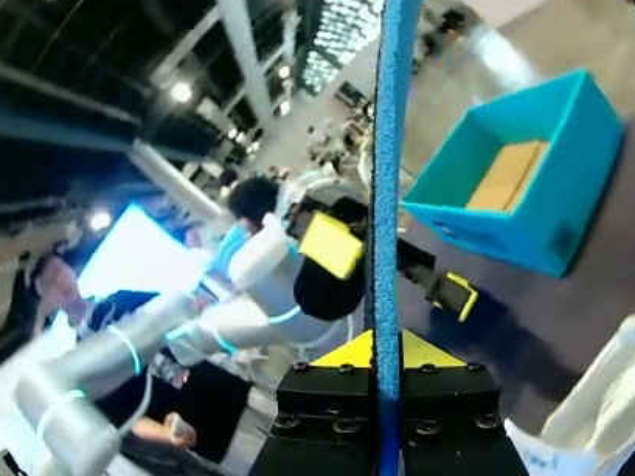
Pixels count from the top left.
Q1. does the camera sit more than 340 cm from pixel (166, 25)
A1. Yes

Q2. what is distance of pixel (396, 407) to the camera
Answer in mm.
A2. 83 mm

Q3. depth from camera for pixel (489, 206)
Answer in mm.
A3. 614 mm

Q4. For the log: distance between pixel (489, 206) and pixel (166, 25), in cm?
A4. 664.0 cm

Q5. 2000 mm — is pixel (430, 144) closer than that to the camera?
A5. No

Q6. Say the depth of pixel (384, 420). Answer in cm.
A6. 8.4 cm

